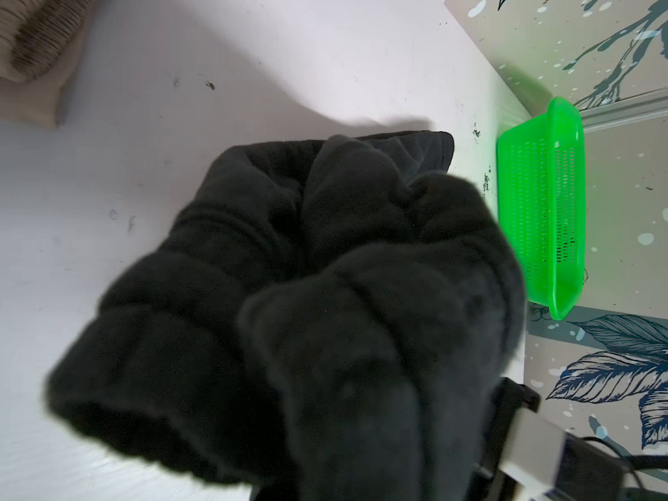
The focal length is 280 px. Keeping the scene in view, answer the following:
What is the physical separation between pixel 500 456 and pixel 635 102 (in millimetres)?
816

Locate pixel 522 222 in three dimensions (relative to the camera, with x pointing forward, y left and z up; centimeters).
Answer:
(52.8, -34.9, 4.9)

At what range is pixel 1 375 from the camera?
142mm

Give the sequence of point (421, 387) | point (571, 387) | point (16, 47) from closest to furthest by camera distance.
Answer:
point (421, 387) < point (16, 47) < point (571, 387)

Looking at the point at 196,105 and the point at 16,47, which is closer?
the point at 16,47

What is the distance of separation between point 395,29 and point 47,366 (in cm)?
43.6

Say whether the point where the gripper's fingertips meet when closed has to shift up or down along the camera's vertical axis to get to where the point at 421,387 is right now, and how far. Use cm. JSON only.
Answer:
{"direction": "up", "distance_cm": 1.7}

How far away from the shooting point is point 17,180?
14.3 centimetres

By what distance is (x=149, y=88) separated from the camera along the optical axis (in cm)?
17.9

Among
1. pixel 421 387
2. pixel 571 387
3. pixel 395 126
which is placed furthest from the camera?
pixel 571 387

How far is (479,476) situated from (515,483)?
0.590 ft

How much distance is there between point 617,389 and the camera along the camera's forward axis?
628mm

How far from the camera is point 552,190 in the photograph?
47.3cm

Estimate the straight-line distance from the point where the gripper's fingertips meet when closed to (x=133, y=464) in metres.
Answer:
0.174

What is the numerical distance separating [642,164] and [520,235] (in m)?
0.364

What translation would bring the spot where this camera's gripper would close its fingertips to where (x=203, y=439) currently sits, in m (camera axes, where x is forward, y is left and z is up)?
(-0.021, 0.032, 0.003)

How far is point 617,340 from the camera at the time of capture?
2.075 feet

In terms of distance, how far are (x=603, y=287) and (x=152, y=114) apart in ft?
2.906

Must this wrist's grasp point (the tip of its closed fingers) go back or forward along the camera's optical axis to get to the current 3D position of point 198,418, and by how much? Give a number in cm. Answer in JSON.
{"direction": "back", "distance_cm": 2.1}

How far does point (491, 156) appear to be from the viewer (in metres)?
0.550

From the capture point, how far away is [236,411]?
8.0cm

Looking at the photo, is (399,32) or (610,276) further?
(610,276)

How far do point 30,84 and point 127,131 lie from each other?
44mm

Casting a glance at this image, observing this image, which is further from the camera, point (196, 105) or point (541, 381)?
point (541, 381)

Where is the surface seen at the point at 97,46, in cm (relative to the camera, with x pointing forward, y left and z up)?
(16.1, 14.0, 11.3)

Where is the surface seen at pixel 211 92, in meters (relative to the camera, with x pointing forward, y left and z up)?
(0.204, 0.091, 0.109)

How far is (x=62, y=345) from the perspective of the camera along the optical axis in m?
0.157
